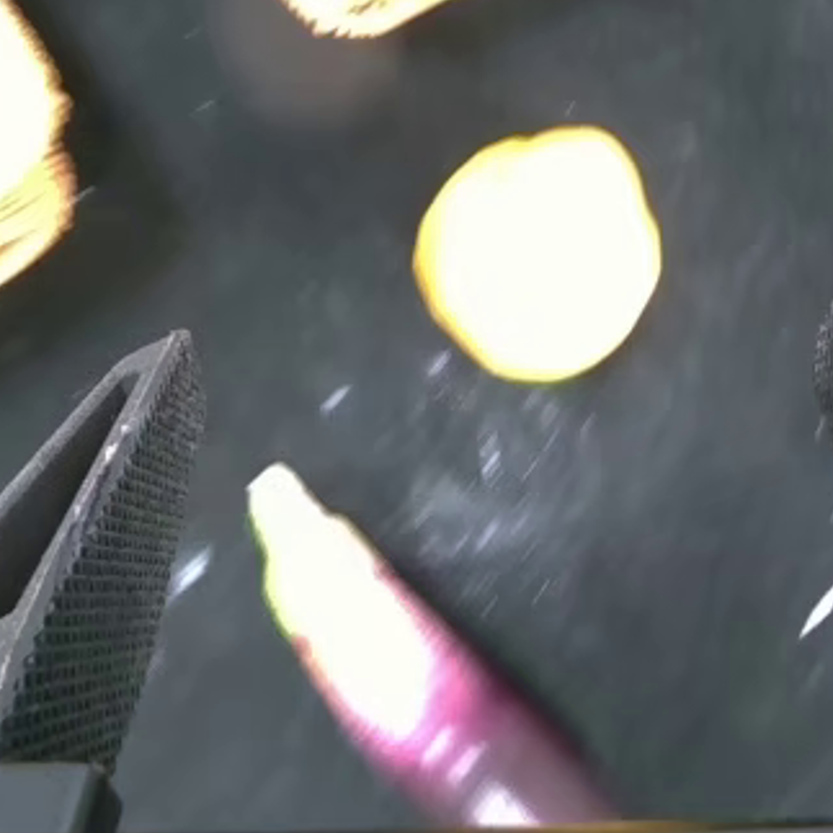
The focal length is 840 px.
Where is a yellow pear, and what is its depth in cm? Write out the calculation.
Pixel: (540, 246)
Opposite edges: (499, 141), (577, 374)
Size in pixels = √((577 - 499)² + (374 - 141)²) = 246 px
Physical size ≈ 7.4 cm
Distance = focal length · physical size / size in pixels = 840 · 7.4 / 246 = 25.3 cm
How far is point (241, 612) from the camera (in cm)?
24.8
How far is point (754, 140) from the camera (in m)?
0.33
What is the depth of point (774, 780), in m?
0.30
